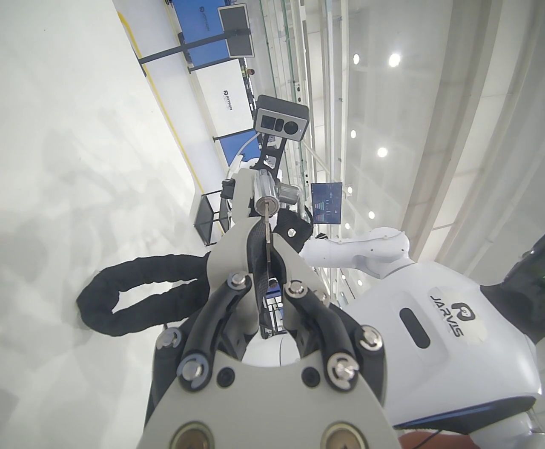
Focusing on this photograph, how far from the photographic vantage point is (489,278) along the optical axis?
3.378 m

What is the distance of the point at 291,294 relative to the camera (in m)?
0.088

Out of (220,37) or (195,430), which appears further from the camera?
(220,37)

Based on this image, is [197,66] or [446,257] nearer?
[197,66]

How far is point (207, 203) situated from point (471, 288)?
9.544ft

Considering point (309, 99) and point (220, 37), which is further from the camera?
point (309, 99)

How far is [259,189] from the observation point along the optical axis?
0.150 meters

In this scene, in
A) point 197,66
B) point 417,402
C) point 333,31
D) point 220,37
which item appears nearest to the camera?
point 417,402

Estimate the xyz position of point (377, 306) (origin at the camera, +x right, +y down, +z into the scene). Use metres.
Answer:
(0.213, 0.142, 0.392)

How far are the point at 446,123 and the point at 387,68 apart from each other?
1546mm

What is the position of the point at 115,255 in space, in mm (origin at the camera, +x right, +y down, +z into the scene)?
(-194, 27, 249)

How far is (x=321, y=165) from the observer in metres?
5.728

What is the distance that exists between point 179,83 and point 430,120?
4.457 metres

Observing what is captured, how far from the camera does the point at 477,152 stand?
3446 millimetres

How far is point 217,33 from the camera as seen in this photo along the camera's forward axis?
3185 mm

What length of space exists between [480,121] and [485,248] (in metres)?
2.248

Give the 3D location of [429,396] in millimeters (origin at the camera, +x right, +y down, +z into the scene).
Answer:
(241, 244, 279)

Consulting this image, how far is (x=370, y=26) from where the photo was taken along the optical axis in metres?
3.542

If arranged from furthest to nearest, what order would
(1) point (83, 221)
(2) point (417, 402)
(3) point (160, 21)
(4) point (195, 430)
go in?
(3) point (160, 21)
(2) point (417, 402)
(1) point (83, 221)
(4) point (195, 430)

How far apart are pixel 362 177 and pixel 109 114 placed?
19.444ft

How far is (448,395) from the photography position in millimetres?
265

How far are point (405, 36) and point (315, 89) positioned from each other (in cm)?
210.5

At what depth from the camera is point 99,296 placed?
18.4cm
